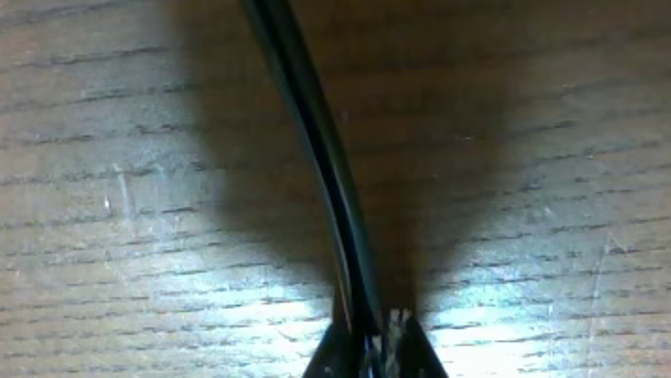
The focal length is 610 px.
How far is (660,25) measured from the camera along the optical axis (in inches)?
2.70

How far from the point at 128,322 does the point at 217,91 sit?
4.5 centimetres

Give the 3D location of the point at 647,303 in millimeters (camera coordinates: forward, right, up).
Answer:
(89, 46, -17)

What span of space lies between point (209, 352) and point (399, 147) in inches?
1.94

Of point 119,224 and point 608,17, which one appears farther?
point 119,224

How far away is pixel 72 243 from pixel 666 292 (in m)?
0.09

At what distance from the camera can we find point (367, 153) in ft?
0.27

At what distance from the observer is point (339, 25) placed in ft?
0.24

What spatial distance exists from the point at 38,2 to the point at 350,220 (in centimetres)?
4.8

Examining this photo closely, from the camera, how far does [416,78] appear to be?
0.07 metres

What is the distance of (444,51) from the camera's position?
0.240ft

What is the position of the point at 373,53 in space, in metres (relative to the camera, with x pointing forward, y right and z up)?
(0.074, 0.005, 0.017)

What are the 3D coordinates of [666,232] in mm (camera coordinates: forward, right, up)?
(83, 46, -6)

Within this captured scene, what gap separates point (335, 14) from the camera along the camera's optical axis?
72 mm

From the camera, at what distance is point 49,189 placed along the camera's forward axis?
0.294 feet

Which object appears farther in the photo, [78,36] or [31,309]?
[31,309]

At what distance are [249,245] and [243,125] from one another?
0.064 feet

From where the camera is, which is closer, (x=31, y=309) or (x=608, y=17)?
(x=608, y=17)

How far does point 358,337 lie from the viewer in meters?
0.09

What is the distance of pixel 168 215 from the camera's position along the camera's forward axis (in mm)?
90
